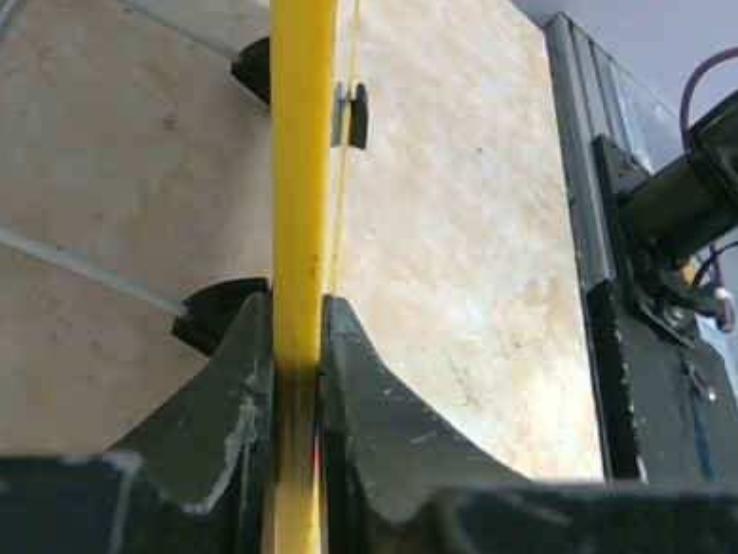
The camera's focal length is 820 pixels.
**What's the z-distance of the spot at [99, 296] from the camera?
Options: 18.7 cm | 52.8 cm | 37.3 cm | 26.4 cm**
26.4 cm

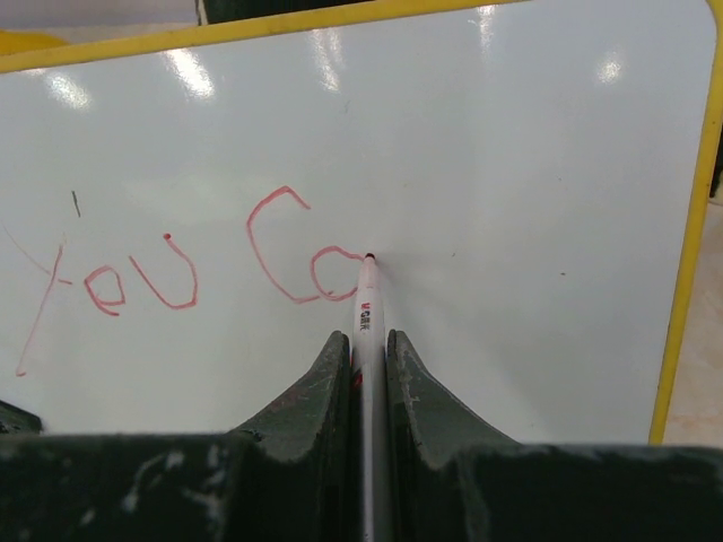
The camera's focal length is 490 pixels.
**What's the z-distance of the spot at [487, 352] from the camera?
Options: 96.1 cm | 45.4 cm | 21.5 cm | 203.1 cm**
21.5 cm

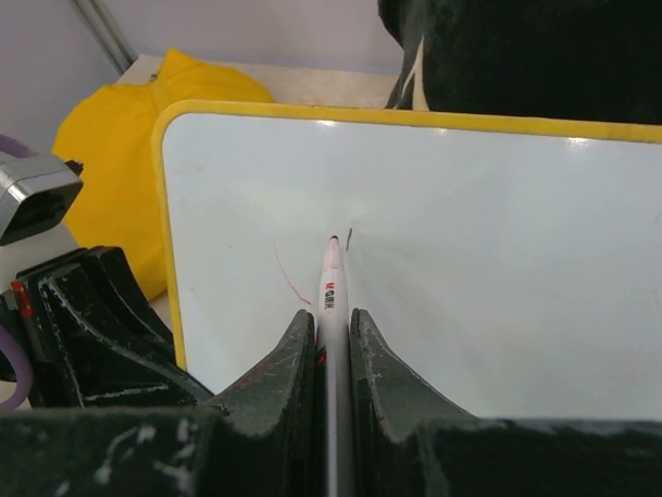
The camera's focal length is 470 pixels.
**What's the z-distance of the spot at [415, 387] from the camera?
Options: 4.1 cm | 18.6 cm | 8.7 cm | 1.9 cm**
8.7 cm

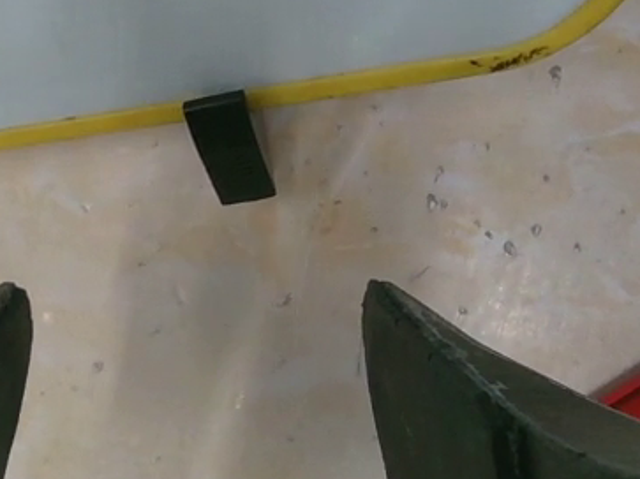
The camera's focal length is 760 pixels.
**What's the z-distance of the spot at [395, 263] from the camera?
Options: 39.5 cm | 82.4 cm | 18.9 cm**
18.9 cm

